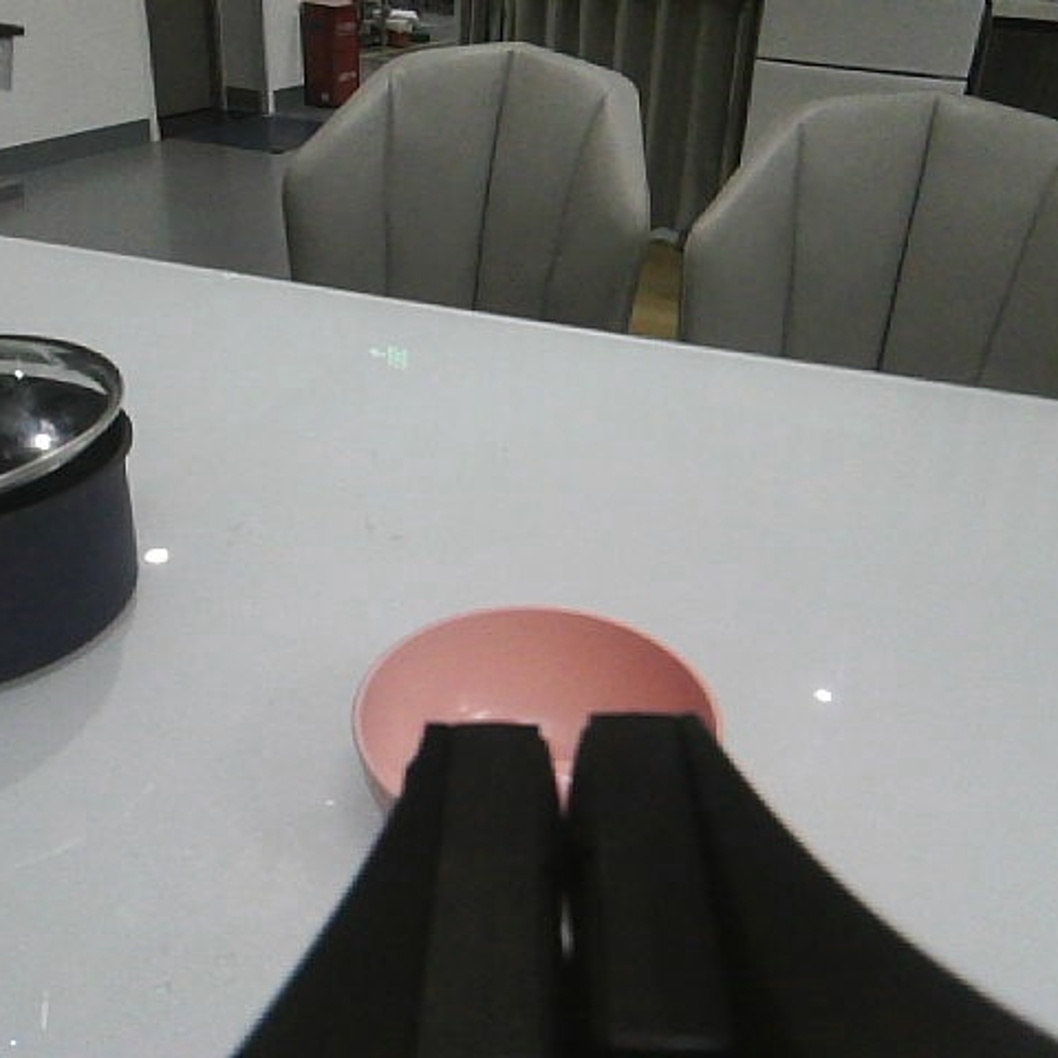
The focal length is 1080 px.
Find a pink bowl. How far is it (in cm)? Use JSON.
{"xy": [536, 666], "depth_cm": 46.2}
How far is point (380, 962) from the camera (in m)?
0.069
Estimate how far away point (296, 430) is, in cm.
73.6
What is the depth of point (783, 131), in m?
1.266
